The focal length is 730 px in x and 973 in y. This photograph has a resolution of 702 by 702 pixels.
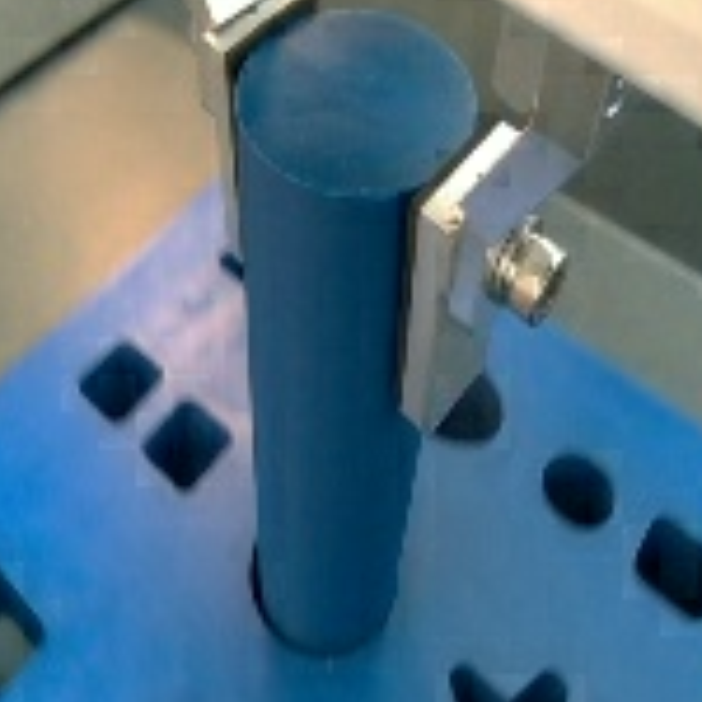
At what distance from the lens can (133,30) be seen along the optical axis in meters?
0.443

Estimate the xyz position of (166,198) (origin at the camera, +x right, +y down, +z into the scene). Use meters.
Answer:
(-0.092, -0.056, 0.366)

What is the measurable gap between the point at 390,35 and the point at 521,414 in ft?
0.462

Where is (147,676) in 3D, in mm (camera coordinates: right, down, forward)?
(-55, 67, 191)

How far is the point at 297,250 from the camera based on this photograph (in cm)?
11.3

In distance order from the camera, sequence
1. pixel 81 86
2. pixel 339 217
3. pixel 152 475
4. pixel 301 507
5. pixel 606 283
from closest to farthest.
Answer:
pixel 339 217 → pixel 301 507 → pixel 152 475 → pixel 606 283 → pixel 81 86

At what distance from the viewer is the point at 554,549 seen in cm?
21.8

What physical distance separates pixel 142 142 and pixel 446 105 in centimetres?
30.4

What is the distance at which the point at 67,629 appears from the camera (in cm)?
19.7

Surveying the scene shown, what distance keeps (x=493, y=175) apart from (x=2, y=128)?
0.357 m

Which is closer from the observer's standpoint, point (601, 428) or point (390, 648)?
point (390, 648)

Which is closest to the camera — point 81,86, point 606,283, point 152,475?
point 152,475

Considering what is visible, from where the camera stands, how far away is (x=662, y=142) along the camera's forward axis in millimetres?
365

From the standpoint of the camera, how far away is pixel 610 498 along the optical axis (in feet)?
0.758

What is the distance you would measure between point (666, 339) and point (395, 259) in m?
0.257

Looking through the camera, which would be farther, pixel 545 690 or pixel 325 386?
pixel 545 690

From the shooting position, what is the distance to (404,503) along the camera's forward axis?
0.519 ft

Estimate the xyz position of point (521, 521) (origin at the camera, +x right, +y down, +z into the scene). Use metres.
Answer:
(0.052, 0.039, 0.222)

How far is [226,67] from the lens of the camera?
4.77 inches

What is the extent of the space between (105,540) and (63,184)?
0.203 m

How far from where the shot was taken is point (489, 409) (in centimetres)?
25.7

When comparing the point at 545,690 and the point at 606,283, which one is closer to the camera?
the point at 545,690

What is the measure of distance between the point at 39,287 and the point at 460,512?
0.708 ft
